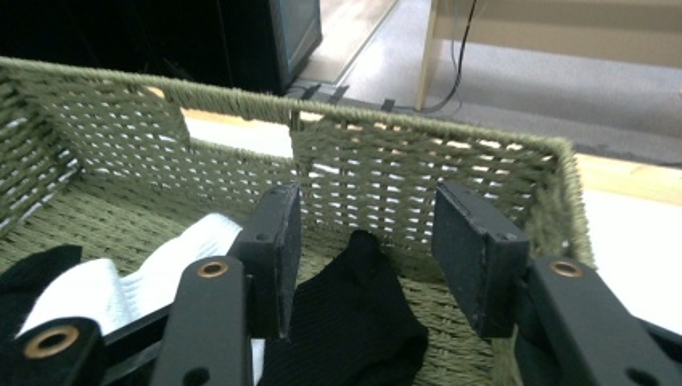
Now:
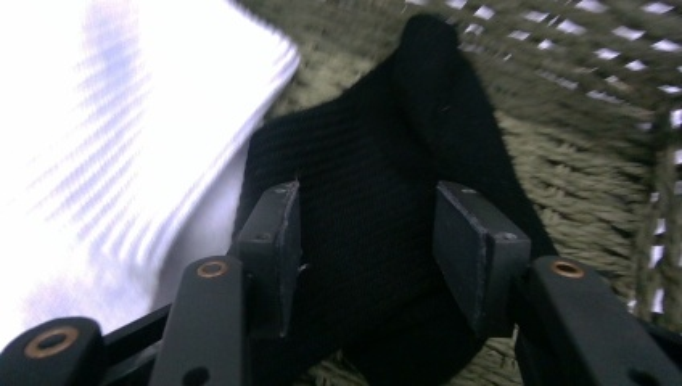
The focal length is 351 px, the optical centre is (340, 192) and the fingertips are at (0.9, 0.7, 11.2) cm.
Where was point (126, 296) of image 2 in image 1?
out of view
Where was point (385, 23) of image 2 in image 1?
[339, 238]
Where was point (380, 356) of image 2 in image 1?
out of view
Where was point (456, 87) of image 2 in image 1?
[379, 268]
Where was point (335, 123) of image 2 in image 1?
[313, 288]
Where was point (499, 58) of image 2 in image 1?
[404, 249]
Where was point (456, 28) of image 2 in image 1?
[376, 236]
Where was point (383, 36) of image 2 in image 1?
[338, 245]
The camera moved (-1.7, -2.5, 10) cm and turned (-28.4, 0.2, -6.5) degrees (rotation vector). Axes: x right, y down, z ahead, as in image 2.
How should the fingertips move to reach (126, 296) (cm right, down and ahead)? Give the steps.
In image 1: out of view, so can't triangulate
Depth ≈ 12.7 cm
Right of the camera = (x − centre x) × depth / focal length = (126 − 340) × 12.7 / 351 = -7.7 cm
Down from the camera = (y − centre y) × depth / focal length = (296 − 192) × 12.7 / 351 = 3.8 cm
Offset = (right, down, depth) − fingertips = (-7.7, 3.8, 12.7) − (0.9, 0.7, 11.2) = (-8.6, 3.1, 1.5) cm
Between the fingers? no
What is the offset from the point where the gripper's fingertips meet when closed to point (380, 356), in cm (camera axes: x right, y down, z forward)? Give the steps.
In image 1: out of view, so can't triangulate
Depth ≈ 9.6 cm
Right of the camera = (x − centre x) × depth / focal length = (380 − 340) × 9.6 / 351 = 1.1 cm
Down from the camera = (y − centre y) × depth / focal length = (356 − 192) × 9.6 / 351 = 4.5 cm
Offset = (right, down, depth) − fingertips = (1.1, 4.5, 9.6) − (0.9, 0.7, 11.2) = (0.2, 3.8, -1.6) cm
Between the fingers? no
